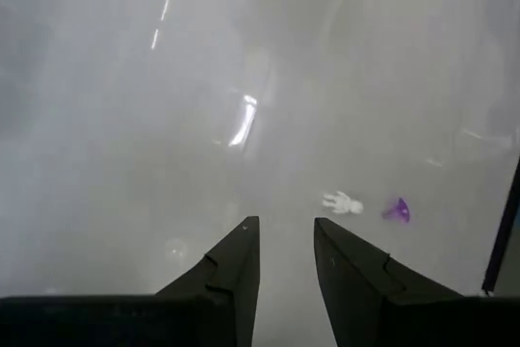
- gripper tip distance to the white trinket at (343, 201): 18 cm
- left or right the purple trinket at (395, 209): right
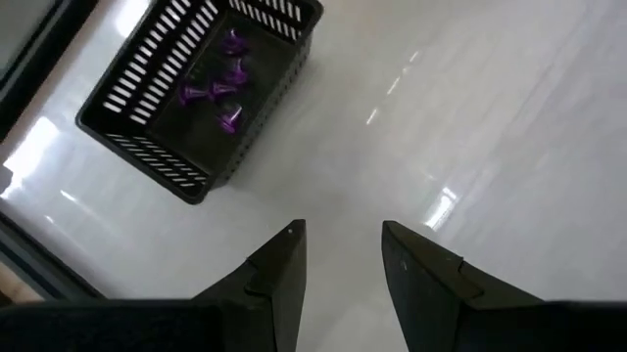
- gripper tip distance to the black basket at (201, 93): 21 cm
